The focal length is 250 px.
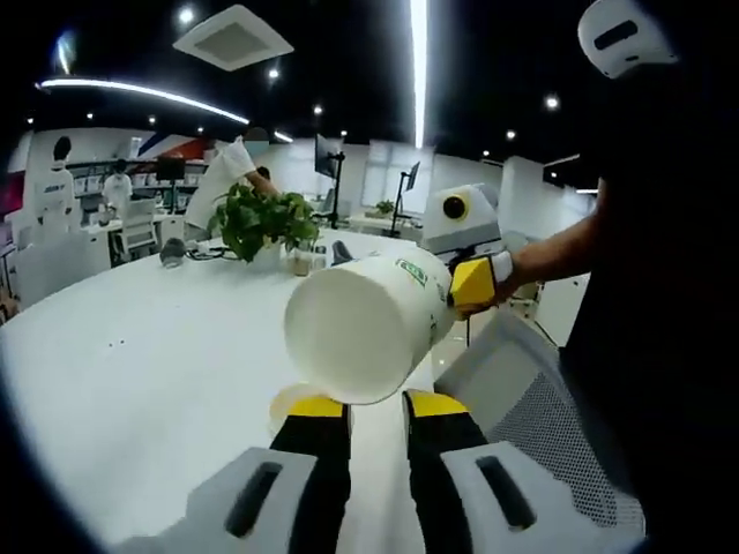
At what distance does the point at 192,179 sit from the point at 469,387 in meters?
6.032

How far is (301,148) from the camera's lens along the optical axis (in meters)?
5.222

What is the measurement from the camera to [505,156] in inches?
178.86

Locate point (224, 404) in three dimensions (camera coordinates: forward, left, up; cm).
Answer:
(26.4, 21.5, -18.3)

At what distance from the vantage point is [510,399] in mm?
258

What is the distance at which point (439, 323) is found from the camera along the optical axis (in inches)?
4.05

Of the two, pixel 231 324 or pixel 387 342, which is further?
pixel 231 324

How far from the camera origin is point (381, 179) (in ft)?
18.152

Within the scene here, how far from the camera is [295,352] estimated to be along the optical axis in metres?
0.086

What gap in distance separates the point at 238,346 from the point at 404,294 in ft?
1.434

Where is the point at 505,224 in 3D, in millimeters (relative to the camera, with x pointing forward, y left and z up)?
(4446, -2667, 1071)

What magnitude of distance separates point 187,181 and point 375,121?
4323mm

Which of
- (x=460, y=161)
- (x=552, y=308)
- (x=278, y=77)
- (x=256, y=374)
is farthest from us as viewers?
(x=460, y=161)

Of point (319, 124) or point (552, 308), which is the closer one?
point (552, 308)

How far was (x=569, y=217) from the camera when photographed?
13.556 feet

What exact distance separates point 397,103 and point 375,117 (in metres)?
0.817

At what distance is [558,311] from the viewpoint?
6.784 feet

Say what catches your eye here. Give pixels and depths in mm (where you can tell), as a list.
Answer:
- potted plant (265, 221): 700 mm
- white paper cup (367, 327): 77 mm
- broad white bench (140, 347)
